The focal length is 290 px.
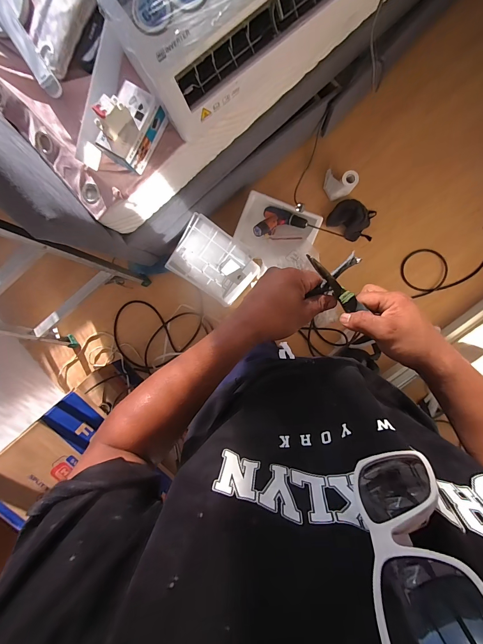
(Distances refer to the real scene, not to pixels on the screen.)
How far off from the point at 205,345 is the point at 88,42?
3.122 feet

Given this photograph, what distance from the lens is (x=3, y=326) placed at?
1.137m

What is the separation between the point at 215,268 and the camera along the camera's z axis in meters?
1.281

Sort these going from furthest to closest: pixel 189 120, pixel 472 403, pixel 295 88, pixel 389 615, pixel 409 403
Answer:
pixel 295 88 > pixel 189 120 > pixel 409 403 > pixel 472 403 > pixel 389 615

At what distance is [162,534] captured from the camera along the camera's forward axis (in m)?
0.208

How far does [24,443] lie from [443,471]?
0.938 metres

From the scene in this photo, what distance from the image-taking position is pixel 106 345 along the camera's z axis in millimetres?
1430

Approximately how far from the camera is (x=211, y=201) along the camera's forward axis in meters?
1.174

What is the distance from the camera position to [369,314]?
1.158ft

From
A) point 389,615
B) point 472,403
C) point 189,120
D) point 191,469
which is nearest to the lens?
point 389,615

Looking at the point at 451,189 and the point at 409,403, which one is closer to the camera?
the point at 409,403

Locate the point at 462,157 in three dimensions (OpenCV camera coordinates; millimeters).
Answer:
(967, -721, 1271)

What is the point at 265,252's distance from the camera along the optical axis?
124.3cm

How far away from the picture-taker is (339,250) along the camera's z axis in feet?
4.310

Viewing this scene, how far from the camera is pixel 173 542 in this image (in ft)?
0.661

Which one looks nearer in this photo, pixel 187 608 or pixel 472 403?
pixel 187 608

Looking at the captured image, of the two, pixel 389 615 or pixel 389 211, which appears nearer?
pixel 389 615

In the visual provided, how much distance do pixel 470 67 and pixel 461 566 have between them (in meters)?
1.750

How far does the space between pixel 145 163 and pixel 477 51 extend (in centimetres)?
139.0

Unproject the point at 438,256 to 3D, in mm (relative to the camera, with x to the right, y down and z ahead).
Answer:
(874, -290, 1294)

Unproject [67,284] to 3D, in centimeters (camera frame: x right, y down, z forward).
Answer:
(-84.0, -18.2, 140.7)

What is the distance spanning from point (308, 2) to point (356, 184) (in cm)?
66.6

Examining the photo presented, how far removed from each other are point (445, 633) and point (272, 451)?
0.546 feet
